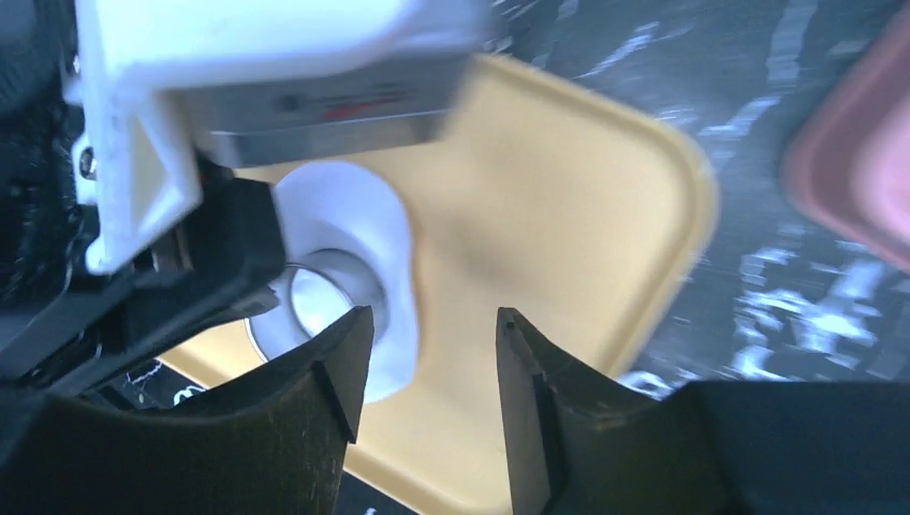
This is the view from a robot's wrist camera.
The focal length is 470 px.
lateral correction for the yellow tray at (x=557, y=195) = right
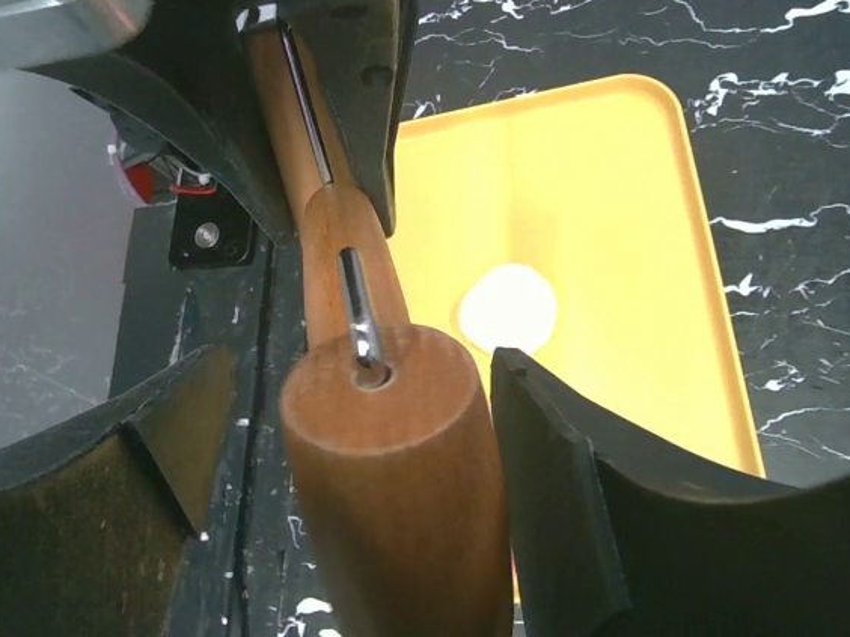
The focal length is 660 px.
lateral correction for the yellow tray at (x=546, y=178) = right
